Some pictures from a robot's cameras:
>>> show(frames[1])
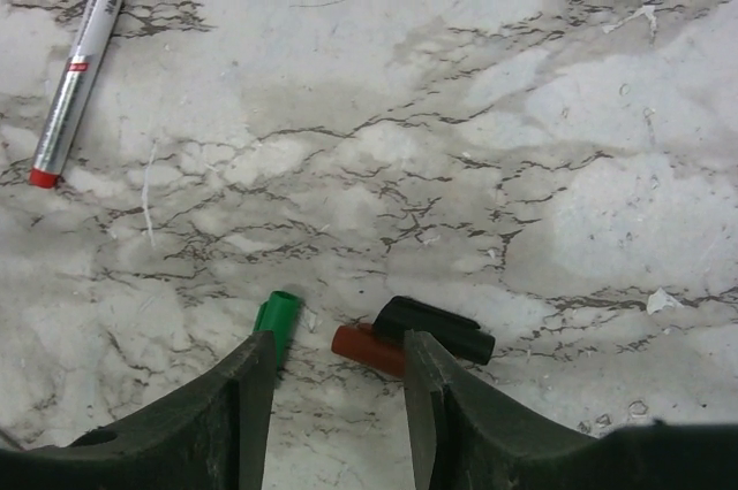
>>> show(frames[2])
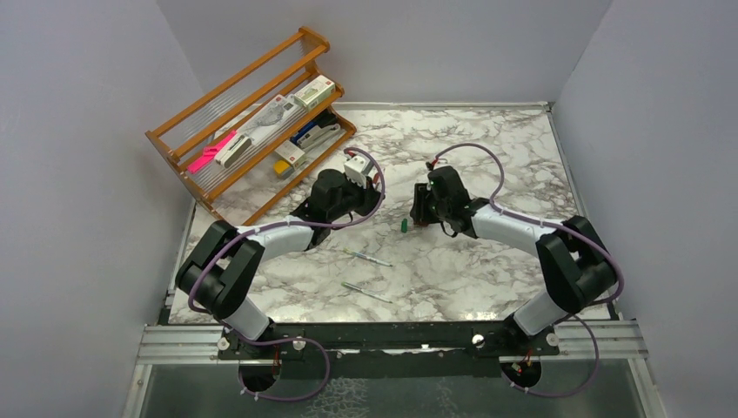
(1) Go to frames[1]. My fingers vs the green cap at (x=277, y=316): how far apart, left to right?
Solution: Should be 2.5 cm left.
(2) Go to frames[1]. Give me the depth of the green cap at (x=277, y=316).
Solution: Maybe 18.6 cm.
